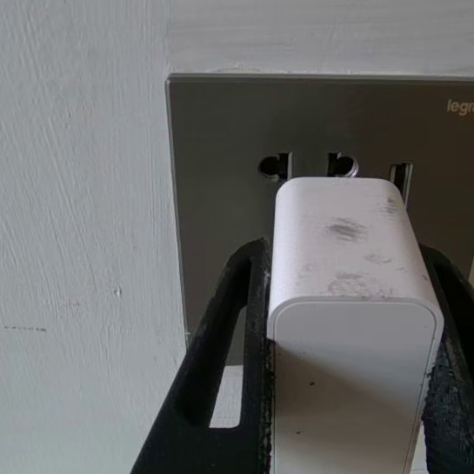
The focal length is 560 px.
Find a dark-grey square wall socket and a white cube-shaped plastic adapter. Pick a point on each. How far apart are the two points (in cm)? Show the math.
Dark-grey square wall socket: at (269, 130), depth ≈ 14.3 cm
White cube-shaped plastic adapter: at (354, 312), depth ≈ 9.5 cm
Offset in the image plane ≈ 4.7 cm
Depth offset = 14.3 - 9.5 = 4.8 cm
Total distance = √(offset in the image plane² + depth offset²) = √(4.7² + 4.8²) = 6.7 cm
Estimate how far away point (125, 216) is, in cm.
16.0
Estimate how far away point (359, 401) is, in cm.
10.7
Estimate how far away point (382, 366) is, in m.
0.102
